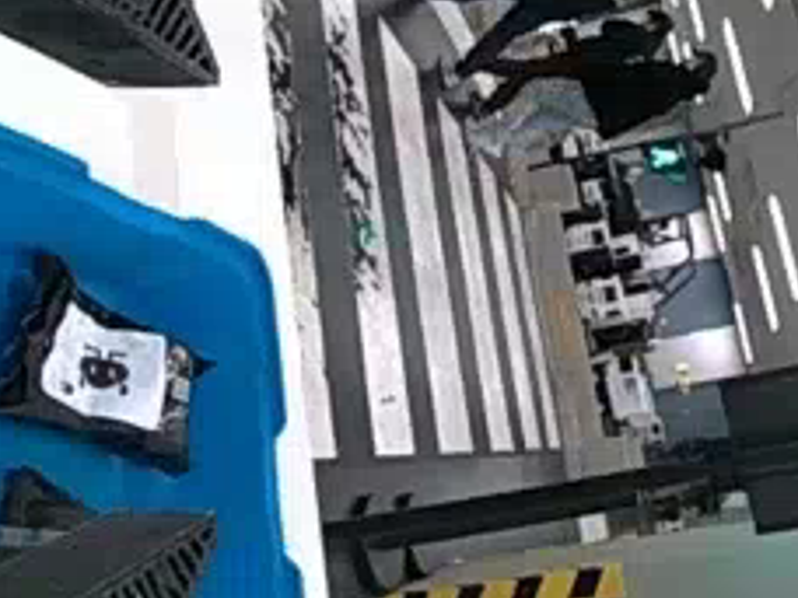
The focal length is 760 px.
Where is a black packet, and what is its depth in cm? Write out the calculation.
Position in the image: (99, 375)
Endpoints: (18, 331), (189, 392)
Apparent span = sqrt((189 - 18)^2 + (392 - 331)^2) = 182 px
True span ≈ 9.2 cm
Distance = focal length * true span / apparent span = 760 * 9.2 / 182 = 38.4 cm
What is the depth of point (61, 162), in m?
0.341
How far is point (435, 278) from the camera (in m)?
3.949
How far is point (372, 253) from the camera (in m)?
3.103
